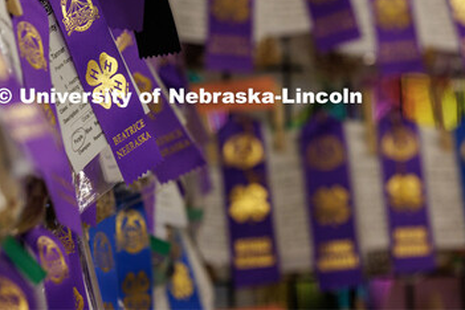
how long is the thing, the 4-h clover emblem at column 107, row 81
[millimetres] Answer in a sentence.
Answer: Measured end to end, the 4-h clover emblem at column 107, row 81 is approximately 38 mm.
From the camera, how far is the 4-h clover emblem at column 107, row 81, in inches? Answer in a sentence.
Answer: The 4-h clover emblem at column 107, row 81 is at a depth of 39.6 in.
